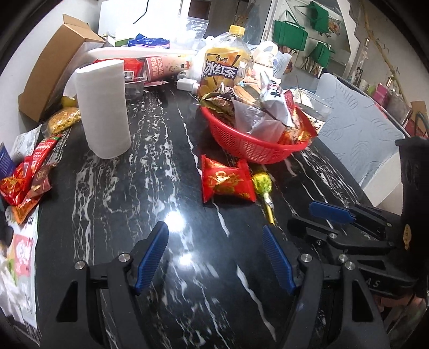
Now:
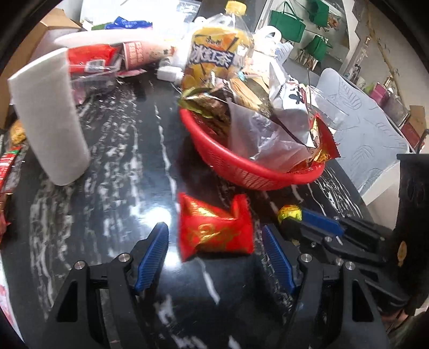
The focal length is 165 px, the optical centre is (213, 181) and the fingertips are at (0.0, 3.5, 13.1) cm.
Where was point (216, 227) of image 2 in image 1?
[227, 173]
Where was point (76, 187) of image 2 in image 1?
[120, 159]
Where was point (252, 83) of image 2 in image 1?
[249, 88]
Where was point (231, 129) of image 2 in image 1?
[235, 118]
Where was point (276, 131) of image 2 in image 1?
[264, 116]
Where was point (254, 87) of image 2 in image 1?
[250, 91]
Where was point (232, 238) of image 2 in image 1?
[238, 183]
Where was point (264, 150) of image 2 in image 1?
[255, 127]
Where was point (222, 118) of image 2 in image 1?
[230, 113]
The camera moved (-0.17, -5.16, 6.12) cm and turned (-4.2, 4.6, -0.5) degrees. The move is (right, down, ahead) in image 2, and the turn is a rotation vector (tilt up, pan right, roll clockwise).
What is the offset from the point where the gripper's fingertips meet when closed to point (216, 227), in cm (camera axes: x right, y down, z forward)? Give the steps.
In image 1: (227, 173)
Lens distortion: small
With the camera's turn undone = (227, 173) rotated by (4.2, -4.6, 0.5) degrees = (214, 161)
Shift in y = 161 - 227 = -66 px
Pixels from centre = 161 - 181 = -20 px
Depth = (focal length · move down - pixels from centre · move ahead) / shift = (165 · (-5.16) - (-20) · 6.12) / (-66) = (-851.4 - (-122.4)) / (-66) = -729 / (-66) = 11.0 cm
Right of the camera = (x - centre x) · depth / focal length = (216 - 213) · 11.0 / 165 = 0.2 cm
Down from the camera = (y - centre y) · depth / focal length = (227 - 181) · 11.0 / 165 = 3.1 cm
Offset = (right, down, depth) - fingertips = (0.2, 3.1, 11.0) - (0.0, 3.5, 13.1) = (0.2, -0.4, -2.1) cm
Would closing now pinch that exact spot? yes
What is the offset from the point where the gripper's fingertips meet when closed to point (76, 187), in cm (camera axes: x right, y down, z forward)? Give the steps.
In image 1: (120, 159)
Lens distortion: too large to triangulate
Depth by eye ≈ 12.6 cm
Right of the camera ≈ -14.1 cm
Down from the camera ≈ 0.6 cm
Offset = (right, down, depth) - fingertips = (-14.1, 0.6, 12.6) - (0.0, 3.5, 13.1) = (-14.1, -2.9, -0.5) cm
Would closing now pinch that exact spot? no
